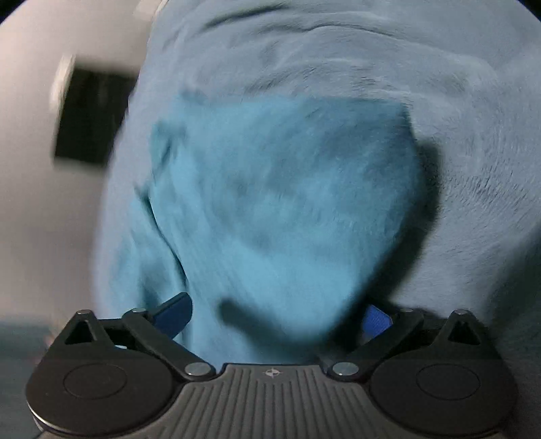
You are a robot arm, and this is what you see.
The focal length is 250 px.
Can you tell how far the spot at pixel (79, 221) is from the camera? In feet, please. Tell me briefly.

It's 6.5 ft away.

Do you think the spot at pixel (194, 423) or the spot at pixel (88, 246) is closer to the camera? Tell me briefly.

The spot at pixel (194, 423) sits closer.

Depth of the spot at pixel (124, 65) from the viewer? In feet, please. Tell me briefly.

The camera is 4.0 ft from the spot at pixel (124, 65).

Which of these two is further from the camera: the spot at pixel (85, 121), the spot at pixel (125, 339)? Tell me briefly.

It would be the spot at pixel (85, 121).

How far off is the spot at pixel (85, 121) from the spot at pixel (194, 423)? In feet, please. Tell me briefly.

That's roughly 6.7 ft.

